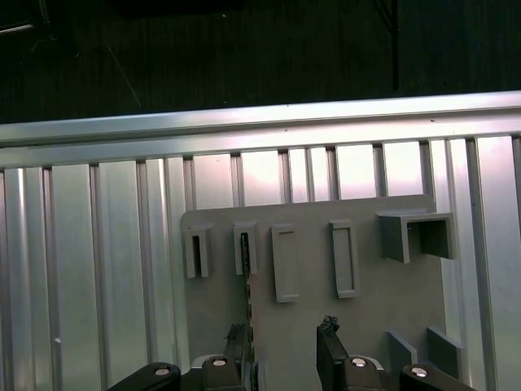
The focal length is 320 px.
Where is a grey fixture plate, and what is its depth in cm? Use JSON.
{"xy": [391, 295], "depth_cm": 25.8}
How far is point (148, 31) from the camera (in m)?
1.117
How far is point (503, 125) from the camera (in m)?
0.269
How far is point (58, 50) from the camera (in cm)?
111.5
